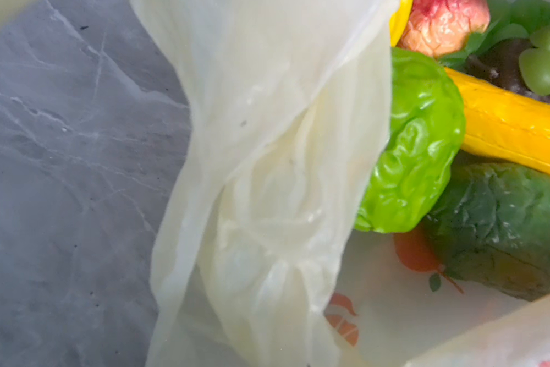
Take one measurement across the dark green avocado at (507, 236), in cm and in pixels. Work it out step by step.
Physical size: about 4.9 cm
Edges: (491, 286), (530, 167)
Apparent size = sqrt((530 - 491)^2 + (286 - 167)^2) = 125 px
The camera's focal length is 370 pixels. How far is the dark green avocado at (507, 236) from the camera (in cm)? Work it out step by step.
Depth = focal length * physical size / apparent size = 370 * 4.9 / 125 = 14.5 cm
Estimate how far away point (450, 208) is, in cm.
15.3
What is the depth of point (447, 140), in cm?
12.9
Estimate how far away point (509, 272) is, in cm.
14.7
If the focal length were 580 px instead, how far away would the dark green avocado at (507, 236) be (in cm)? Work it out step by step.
Depth = focal length * physical size / apparent size = 580 * 4.9 / 125 = 22.7 cm
